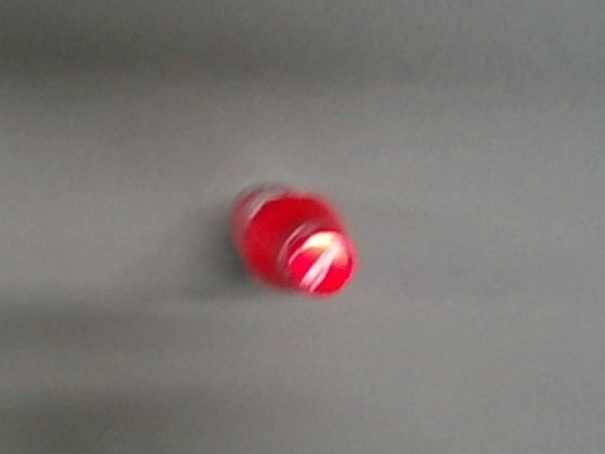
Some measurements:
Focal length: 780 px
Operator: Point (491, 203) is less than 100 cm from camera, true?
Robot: Yes.
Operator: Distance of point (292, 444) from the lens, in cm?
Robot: 50.9 cm.
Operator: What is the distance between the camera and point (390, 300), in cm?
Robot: 51.1 cm.
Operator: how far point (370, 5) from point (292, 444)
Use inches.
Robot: 11.2 in.
